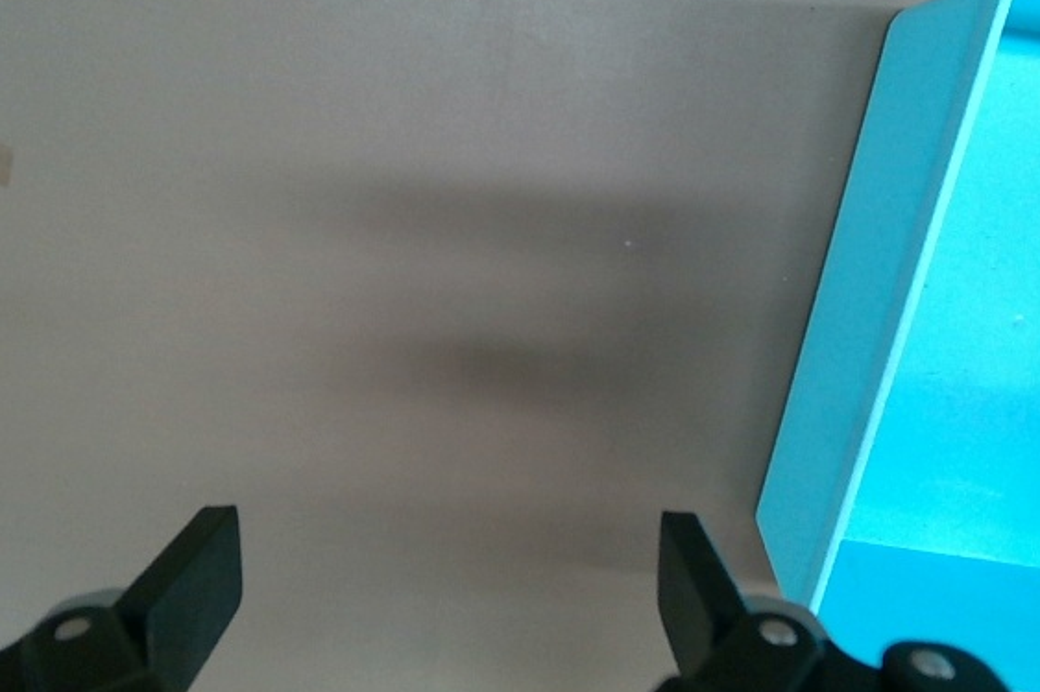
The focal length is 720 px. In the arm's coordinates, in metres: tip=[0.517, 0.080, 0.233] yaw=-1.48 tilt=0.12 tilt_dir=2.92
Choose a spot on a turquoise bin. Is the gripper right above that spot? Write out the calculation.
Turquoise bin: pixel (924, 512)
Going straight down, the gripper lands at: (494, 280)
Error right in the picture ≈ 0.254 m
Error up in the picture ≈ -0.144 m
Picture right, in the arm's axes = (cos(yaw), sin(yaw)) = (cos(-1.48), sin(-1.48)) = (0.091, -0.996)
Picture up, in the arm's axes = (-sin(yaw), cos(yaw)) = (0.996, 0.091)
Move = error right × picture right + error up × picture up = 0.254 × (0.091, -0.996) + (-0.144) × (0.996, 0.091) = (-0.120, -0.266) m
Target = tip + move = (0.517, 0.080) + (-0.120, -0.266) = (0.397, -0.186) m
Distance to move = √((-0.120)² + (-0.266)²) = 0.292 m
Lined up (within 0.02 m)? 0.292 ≥ 0.02, so no
